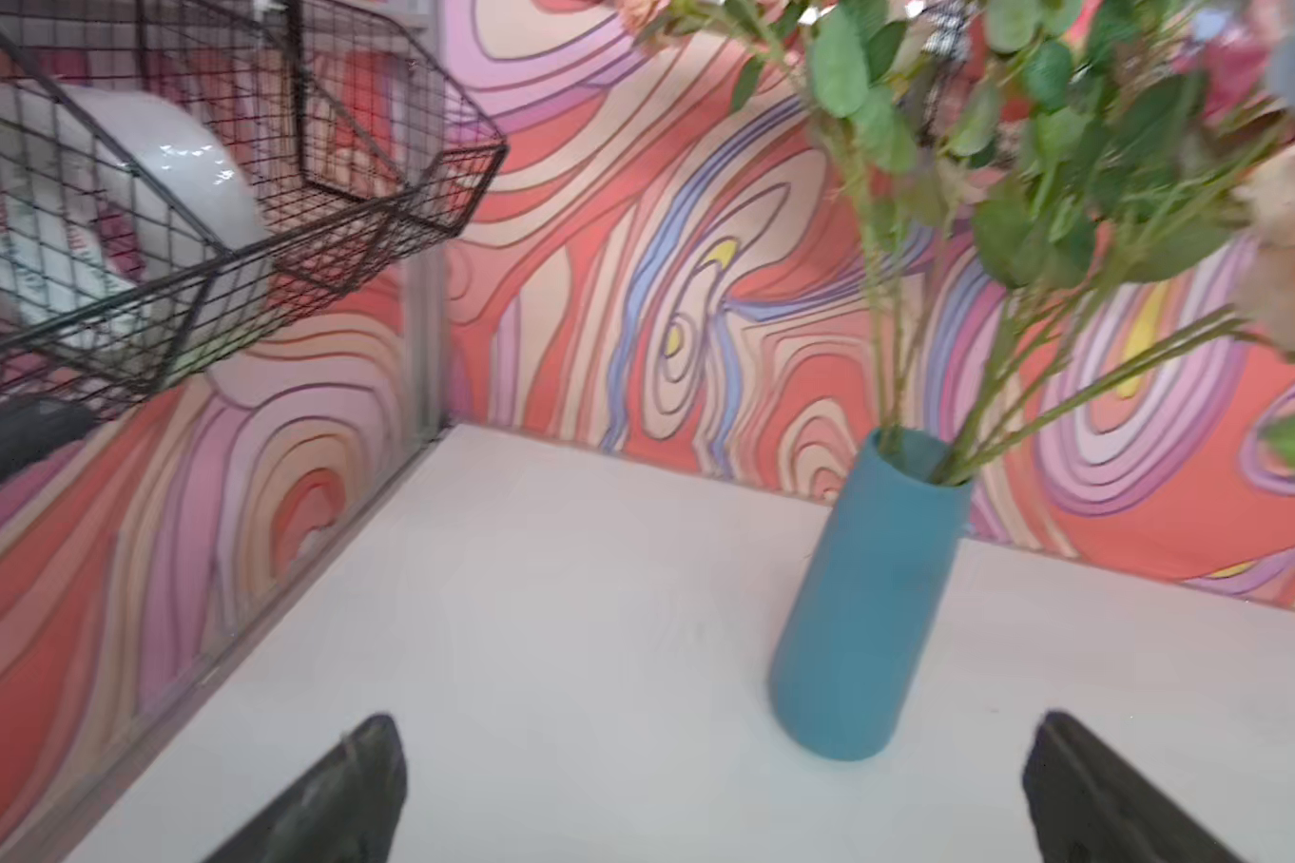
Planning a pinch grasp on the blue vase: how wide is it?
84 mm
